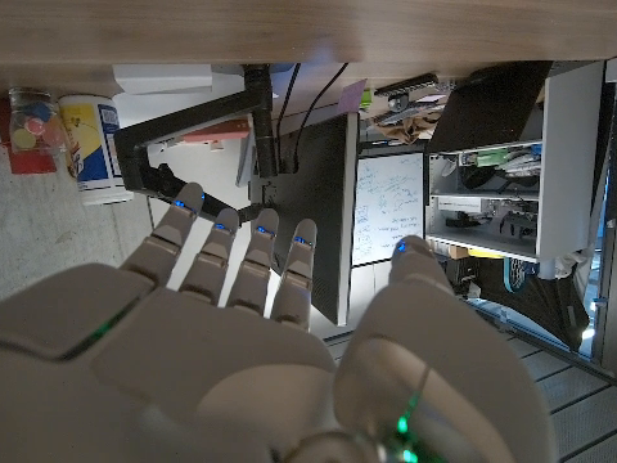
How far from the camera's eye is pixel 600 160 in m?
1.68

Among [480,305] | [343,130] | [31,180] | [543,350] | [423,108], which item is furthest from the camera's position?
[480,305]

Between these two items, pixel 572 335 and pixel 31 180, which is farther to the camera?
pixel 572 335

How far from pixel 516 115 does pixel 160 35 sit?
2.558 ft

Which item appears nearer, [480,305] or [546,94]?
[546,94]

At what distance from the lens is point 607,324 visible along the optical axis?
176.5cm

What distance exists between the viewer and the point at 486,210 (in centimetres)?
216.4

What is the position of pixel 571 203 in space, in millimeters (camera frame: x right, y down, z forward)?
(1524, -146, 1714)

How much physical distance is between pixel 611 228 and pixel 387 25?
2.10m

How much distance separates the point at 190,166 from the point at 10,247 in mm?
1478

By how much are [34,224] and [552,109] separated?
221.7 centimetres

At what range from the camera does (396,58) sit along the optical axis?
1.672ft

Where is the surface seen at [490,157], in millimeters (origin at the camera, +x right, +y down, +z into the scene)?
(1259, -472, 2036)

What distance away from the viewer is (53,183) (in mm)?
802

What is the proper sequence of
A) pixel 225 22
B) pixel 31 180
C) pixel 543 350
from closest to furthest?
pixel 225 22 < pixel 31 180 < pixel 543 350

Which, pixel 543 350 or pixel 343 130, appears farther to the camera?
pixel 543 350

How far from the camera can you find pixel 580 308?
1.88 m

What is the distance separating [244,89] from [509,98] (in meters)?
0.68

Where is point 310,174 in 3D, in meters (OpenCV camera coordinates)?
(0.003, -0.112, 0.612)

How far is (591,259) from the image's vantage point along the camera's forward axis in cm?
180.3

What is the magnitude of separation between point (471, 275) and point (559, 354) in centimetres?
73.0

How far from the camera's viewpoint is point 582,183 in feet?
5.61

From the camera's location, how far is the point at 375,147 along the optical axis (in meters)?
2.25
